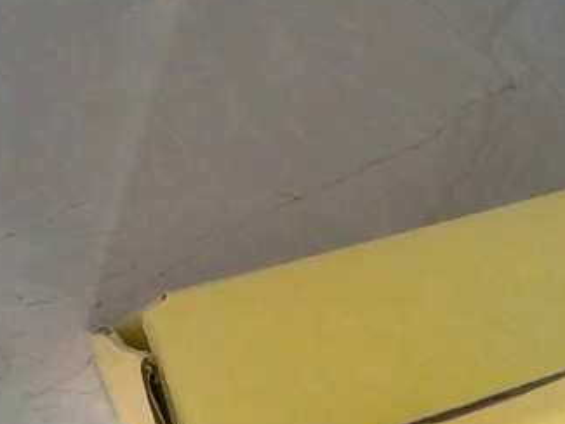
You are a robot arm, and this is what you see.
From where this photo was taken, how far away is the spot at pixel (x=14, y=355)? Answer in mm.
204 millimetres.
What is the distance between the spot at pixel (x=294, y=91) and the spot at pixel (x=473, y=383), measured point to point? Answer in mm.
168 millimetres.
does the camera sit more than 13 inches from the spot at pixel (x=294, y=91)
No.
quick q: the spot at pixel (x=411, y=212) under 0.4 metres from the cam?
Yes.
